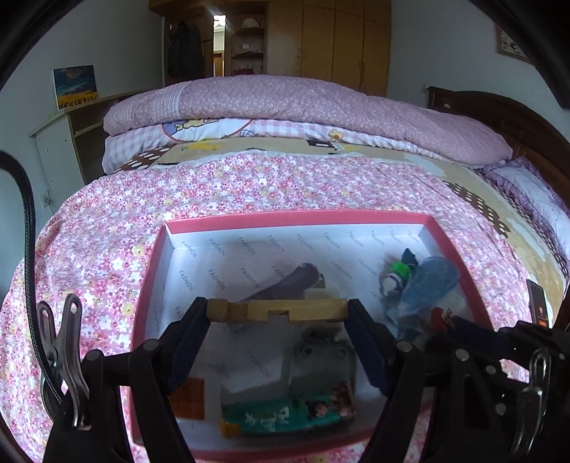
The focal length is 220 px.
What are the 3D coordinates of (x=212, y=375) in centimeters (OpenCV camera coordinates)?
(-4.2, 8.7, 12.0)

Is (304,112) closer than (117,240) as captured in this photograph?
No

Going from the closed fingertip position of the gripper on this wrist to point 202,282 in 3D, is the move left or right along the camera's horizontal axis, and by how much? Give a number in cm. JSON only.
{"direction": "left", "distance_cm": 5.9}

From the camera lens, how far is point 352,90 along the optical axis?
60.9 centimetres

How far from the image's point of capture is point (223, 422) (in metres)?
0.092

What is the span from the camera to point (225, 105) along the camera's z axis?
1.673ft

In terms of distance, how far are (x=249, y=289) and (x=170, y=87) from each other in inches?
28.23

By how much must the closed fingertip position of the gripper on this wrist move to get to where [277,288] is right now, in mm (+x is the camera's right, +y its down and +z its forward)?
(2, -3, 22)

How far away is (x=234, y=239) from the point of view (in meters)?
0.194

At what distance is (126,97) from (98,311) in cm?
171.6

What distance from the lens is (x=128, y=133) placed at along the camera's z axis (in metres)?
0.515

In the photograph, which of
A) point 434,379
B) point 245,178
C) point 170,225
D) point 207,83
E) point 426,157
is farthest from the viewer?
point 426,157

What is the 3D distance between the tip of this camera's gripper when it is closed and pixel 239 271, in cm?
5.6

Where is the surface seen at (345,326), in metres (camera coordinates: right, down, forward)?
(0.037, 0.044, 0.107)

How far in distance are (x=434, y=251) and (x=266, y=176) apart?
9.83 inches

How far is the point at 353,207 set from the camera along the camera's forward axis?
292 mm

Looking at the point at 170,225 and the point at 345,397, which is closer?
the point at 345,397

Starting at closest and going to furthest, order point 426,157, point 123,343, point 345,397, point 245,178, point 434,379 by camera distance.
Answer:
point 434,379
point 345,397
point 123,343
point 245,178
point 426,157

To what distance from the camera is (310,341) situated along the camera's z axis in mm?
136

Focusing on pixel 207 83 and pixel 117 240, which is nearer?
pixel 117 240

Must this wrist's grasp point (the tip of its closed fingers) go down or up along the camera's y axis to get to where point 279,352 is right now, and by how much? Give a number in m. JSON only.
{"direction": "down", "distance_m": 0.039}

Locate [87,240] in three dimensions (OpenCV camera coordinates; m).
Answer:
(-0.245, -0.004, 0.207)

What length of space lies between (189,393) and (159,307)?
8.2 centimetres

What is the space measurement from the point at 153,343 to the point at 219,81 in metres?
0.741

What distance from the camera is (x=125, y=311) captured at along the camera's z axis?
14.5 centimetres

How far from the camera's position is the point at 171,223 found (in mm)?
173

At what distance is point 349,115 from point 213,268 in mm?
634
